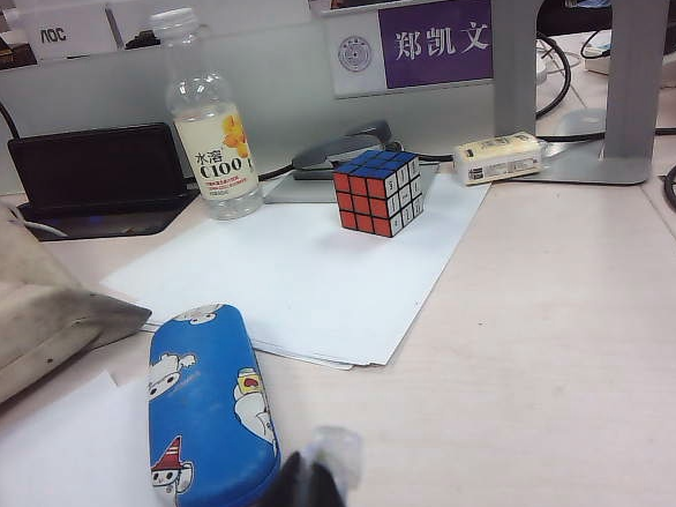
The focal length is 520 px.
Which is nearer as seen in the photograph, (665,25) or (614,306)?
(614,306)

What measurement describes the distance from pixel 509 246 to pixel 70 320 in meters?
0.332

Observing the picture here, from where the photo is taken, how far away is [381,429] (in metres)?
0.286

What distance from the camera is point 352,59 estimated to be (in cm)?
57.0

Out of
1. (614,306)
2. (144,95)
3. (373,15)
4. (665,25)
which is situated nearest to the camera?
(614,306)

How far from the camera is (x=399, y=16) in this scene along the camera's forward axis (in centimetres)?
53.4

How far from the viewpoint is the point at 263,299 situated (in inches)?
16.44

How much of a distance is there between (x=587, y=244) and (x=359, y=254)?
7.20 inches

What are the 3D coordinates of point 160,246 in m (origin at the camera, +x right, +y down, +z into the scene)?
(-0.179, -0.007, 0.538)

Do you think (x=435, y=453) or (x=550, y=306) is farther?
(x=550, y=306)

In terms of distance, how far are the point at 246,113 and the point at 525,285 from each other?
1.330 feet

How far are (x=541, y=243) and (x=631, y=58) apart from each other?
204 millimetres

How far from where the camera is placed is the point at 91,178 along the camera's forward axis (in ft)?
2.219

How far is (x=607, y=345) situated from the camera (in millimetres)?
308

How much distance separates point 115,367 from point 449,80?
422 mm

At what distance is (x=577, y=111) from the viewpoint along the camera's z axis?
2.137ft

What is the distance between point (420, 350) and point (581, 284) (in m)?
0.128

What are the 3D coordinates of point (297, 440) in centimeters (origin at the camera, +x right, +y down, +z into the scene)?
(-2.2, 10.2, 28.9)

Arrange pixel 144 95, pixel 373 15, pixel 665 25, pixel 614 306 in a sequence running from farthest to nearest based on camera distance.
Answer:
pixel 144 95
pixel 373 15
pixel 665 25
pixel 614 306

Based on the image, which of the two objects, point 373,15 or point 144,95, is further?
point 144,95

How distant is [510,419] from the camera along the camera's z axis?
27.6 centimetres

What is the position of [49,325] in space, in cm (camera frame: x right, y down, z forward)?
(-19.5, 4.8, 36.4)

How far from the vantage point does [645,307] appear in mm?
330
